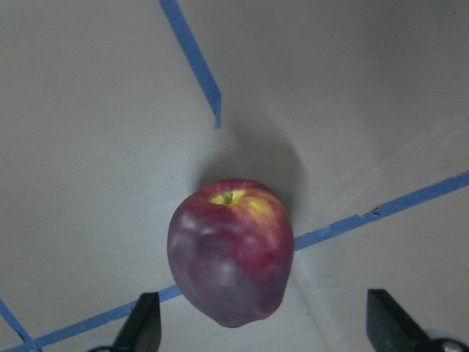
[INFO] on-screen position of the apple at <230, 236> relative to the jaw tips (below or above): above
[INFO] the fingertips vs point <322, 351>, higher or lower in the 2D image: higher
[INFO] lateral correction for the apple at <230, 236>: left
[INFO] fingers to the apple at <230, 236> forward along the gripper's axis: 16 mm
